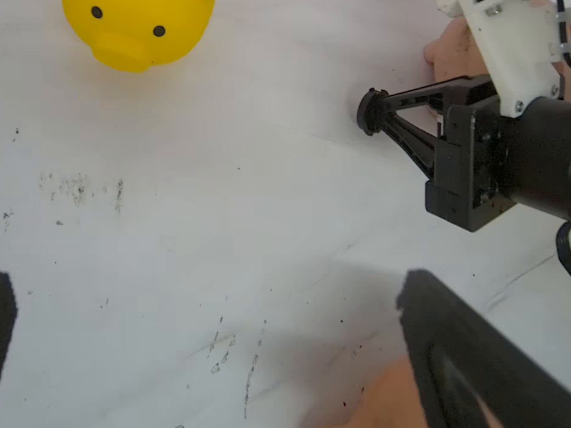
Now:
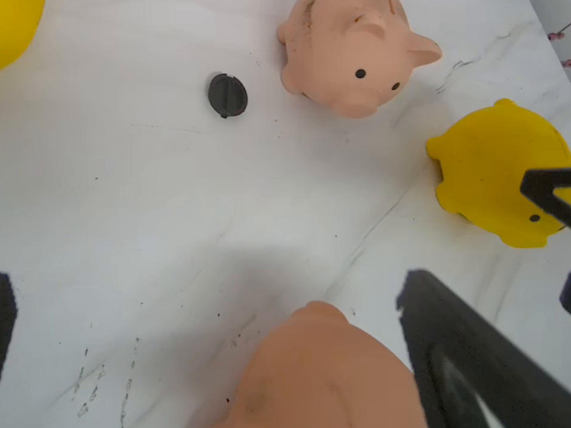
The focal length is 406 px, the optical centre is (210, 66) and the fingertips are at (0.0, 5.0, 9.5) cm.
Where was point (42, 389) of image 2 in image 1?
[182, 340]
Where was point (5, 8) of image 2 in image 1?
[190, 12]
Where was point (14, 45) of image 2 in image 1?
[188, 42]
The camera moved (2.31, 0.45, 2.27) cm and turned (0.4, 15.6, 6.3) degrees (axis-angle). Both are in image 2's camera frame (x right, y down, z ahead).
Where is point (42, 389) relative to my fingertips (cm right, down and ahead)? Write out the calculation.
Same point in image 1: (182, 340)
Lens distortion: small
Corrected for the turn = (182, 340) rotated by (-0.4, -15.6, -6.3) degrees = (99, 365)
Disparity in x = 99 - 42 = 57 px
Pixels from centre = 99 - 210 = -111 px
Depth = (focal length * move right - pixels from centre * move ahead) / disparity = (406 * 2.31 - (-111) * 2.27) / 57 = (937.86 - (-251.97)) / 57 = 1189.83 / 57 = 20.9 cm
Right of the camera ~ -8.7 cm
Down from the camera ~ 15.6 cm
From the fingertips = (right, down, depth) - fingertips = (-8.7, 15.6, 20.9) - (0.0, 5.0, 9.5) = (-8.7, 10.6, 11.4) cm
Would closing now pinch that exact spot? no
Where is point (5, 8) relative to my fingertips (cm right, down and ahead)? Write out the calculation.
Same point in image 1: (190, 12)
Lens distortion: small
Corrected for the turn = (190, 12) rotated by (-0.4, -15.6, -6.3) degrees = (69, 21)
Disparity in x = 69 - 5 = 64 px
Pixels from centre = 69 - 210 = -141 px
Depth = (focal length * move right - pixels from centre * move ahead) / disparity = (406 * 2.31 - (-141) * 2.27) / 64 = (937.86 - (-320.07)) / 64 = 1257.93 / 64 = 19.7 cm
Right of the camera = (x - centre x) * depth / focal length = (5 - 210) * 19.7 / 406 = -9.9 cm
Down from the camera = (y - centre y) * depth / focal length = (8 - 66) * 19.7 / 406 = -2.8 cm
From the fingertips = (right, down, depth) - fingertips = (-9.9, -2.8, 19.7) - (0.0, 5.0, 9.5) = (-9.9, -7.8, 10.2) cm
Would closing now pinch that exact spot? no
